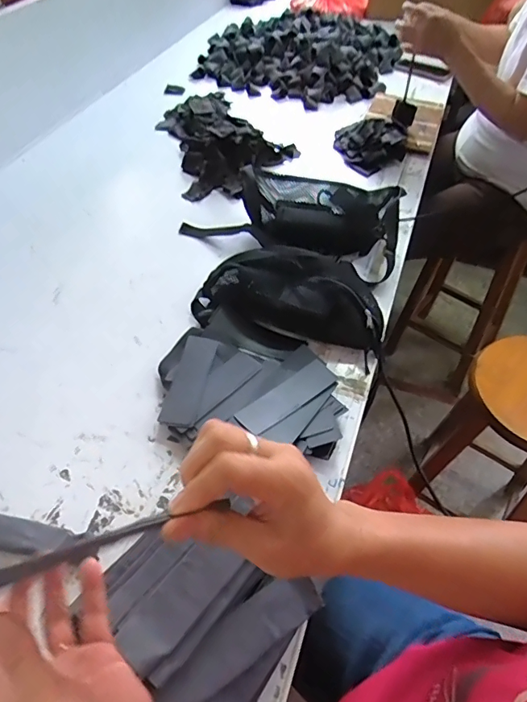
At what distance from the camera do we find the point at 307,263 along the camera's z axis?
2.394 ft

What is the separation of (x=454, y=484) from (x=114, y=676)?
1300mm

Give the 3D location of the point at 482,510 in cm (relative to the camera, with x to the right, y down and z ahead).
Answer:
(65.8, 48.1, 141.5)

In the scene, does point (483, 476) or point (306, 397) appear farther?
point (483, 476)

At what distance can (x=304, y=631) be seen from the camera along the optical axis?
0.468m

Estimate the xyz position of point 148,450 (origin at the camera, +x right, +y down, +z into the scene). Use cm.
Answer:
(-14.6, 12.6, 59.6)

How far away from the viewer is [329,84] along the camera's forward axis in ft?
4.001

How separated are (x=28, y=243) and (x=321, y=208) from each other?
0.541 meters

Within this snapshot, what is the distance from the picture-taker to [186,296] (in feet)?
2.523

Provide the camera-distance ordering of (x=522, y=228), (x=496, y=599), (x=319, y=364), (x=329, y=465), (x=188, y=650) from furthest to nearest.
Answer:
(x=522, y=228) → (x=319, y=364) → (x=329, y=465) → (x=188, y=650) → (x=496, y=599)

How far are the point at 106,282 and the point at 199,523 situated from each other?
618mm

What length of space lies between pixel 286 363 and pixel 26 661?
1.554 feet

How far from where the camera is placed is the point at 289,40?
1.337 metres

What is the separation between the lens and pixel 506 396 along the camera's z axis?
1076mm

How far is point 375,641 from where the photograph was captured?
0.531 metres

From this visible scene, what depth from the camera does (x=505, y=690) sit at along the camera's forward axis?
0.268m

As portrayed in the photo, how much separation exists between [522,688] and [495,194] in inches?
39.23

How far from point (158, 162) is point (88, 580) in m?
0.929

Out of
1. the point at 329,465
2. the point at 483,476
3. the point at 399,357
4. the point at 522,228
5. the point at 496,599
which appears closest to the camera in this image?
the point at 496,599

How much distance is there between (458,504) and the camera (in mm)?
1387

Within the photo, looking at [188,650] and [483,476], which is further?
[483,476]

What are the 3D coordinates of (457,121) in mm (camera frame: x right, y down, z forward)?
(646, -764, 1567)

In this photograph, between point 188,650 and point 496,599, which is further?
point 188,650
